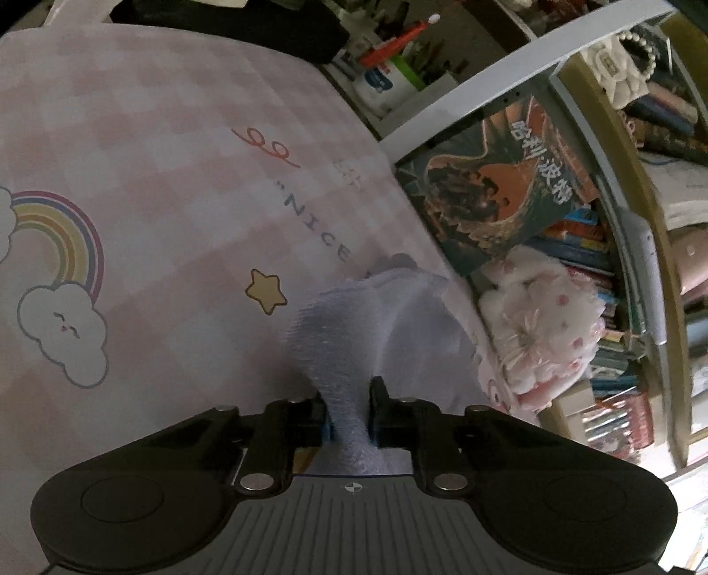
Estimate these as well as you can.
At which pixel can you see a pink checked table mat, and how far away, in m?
(155, 154), 0.137 m
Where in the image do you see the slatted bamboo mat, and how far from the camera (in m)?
not found
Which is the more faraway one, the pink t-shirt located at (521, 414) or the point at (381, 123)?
can't see any pink t-shirt
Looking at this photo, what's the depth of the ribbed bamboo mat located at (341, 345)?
not in this picture
